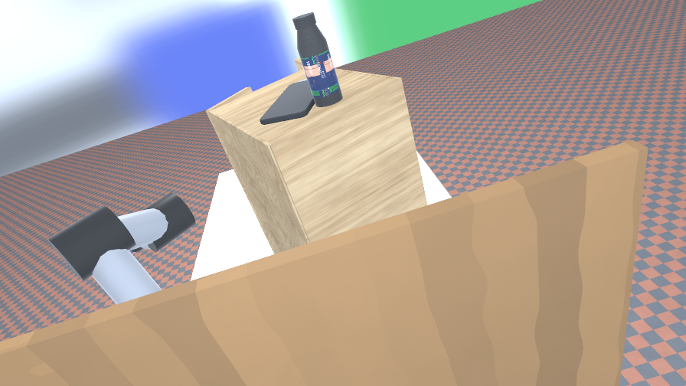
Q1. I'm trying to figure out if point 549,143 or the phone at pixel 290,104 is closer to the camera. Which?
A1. The phone at pixel 290,104

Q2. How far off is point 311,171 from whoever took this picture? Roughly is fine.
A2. 567 millimetres

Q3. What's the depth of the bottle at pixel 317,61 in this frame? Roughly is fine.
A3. 555 millimetres

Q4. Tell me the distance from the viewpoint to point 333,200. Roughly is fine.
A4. 602 millimetres

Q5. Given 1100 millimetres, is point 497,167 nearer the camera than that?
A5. No

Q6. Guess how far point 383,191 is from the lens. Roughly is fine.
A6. 648 millimetres

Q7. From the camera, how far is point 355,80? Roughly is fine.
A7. 654 millimetres

